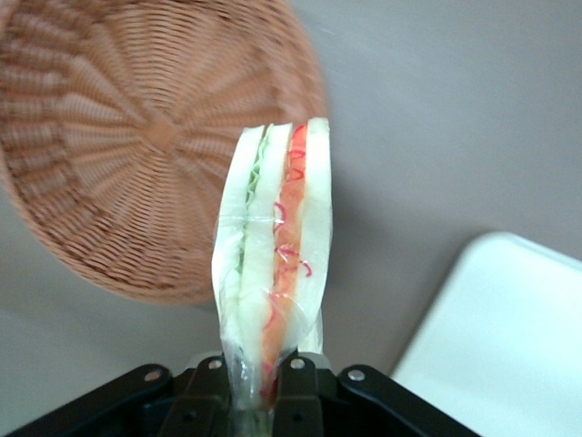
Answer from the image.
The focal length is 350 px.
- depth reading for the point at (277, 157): 16 cm
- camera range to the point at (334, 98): 30 cm
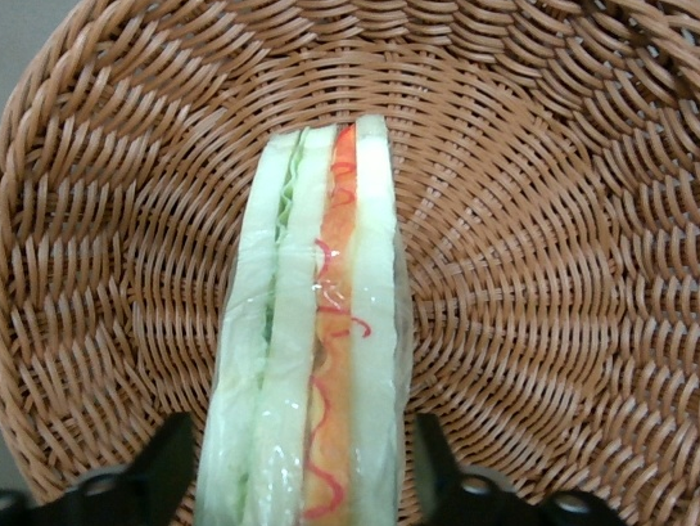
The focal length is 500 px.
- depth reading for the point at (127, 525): 9 cm
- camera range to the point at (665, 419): 19 cm
